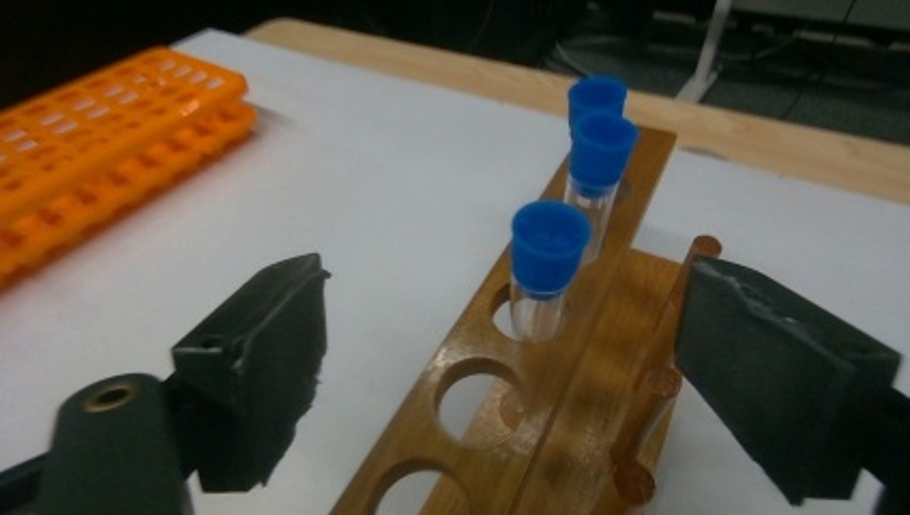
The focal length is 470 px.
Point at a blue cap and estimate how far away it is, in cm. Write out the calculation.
Position in the image: (550, 230)
Edges: (550, 202), (550, 292)
Apparent span = 292 - 202 = 90 px
True span ≈ 2.0 cm
Distance from the camera = focal length * true span / apparent span = 470 * 2.0 / 90 = 10.4 cm
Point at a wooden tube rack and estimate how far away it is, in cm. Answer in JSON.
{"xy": [503, 477], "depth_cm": 10.4}
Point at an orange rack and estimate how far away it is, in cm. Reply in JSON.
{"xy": [101, 140], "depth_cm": 30.3}
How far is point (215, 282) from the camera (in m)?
0.27
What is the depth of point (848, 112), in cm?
137.0
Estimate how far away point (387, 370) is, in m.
0.22
